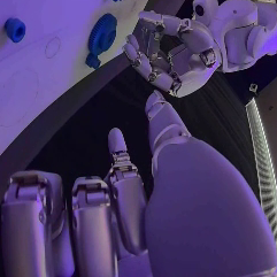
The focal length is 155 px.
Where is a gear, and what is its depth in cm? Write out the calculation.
Location: (101, 37)
Edges: (94, 53), (113, 14)
Span in the image = sqrt((113 - 94)**2 + (53 - 14)**2) = 43 px
Physical span ~ 5.9 cm
Depth = focal length * physical span / span in the image = 155 * 5.9 / 43 = 21.3 cm
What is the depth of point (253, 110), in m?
2.282
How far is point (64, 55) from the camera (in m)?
0.171
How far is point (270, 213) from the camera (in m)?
1.354
